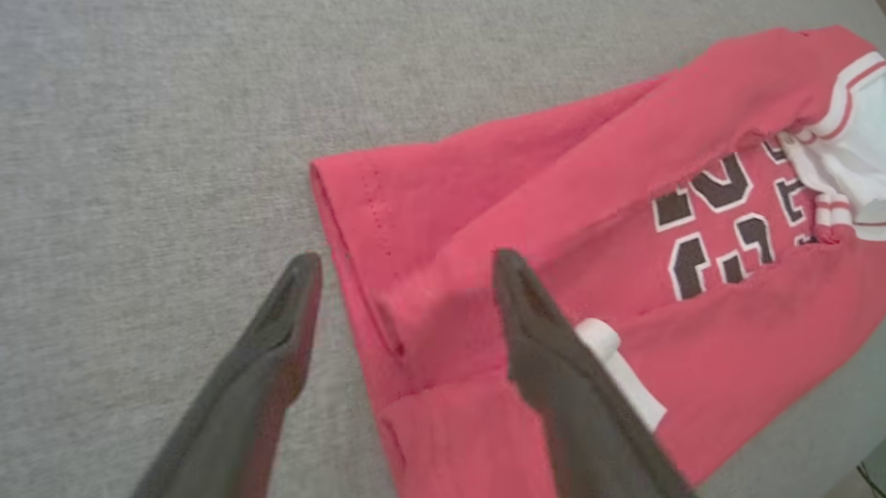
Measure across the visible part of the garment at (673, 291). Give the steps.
True size ≈ 15.9 cm
Endpoints: (614, 90), (723, 460)
Size in pixels = √((723 - 614)² + (460 - 90)²) = 386 px
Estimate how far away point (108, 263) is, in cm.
12.6
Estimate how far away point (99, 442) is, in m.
0.115
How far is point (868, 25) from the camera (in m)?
0.414
